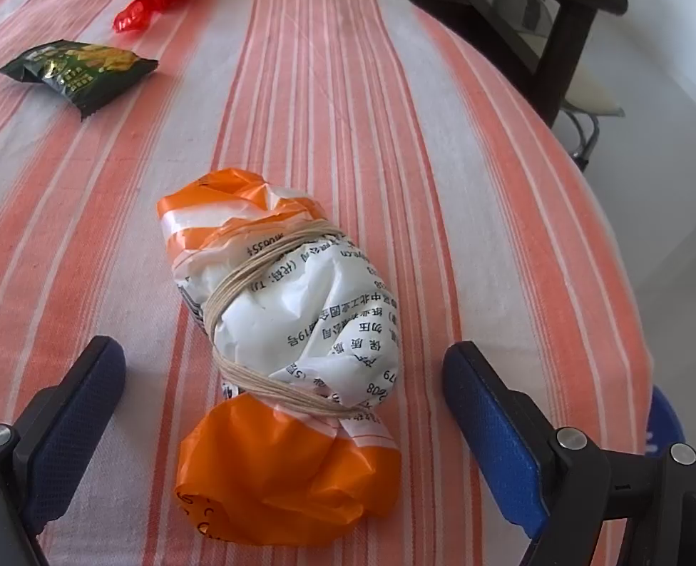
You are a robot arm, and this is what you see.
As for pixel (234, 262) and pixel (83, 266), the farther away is pixel (83, 266).
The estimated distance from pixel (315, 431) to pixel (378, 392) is 1.5 cm.
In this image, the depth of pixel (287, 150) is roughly 16.0 cm.
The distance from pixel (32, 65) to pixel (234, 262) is 16.6 cm.
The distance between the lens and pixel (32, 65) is 15.0 cm.
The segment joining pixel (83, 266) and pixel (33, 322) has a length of 2.5 cm.
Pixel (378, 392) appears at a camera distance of 8.6 cm.
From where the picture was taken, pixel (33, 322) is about 10.6 cm away.
